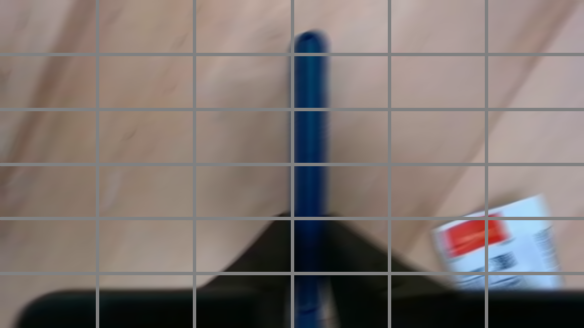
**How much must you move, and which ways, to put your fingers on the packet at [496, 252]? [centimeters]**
right by 7, down by 1, back by 0

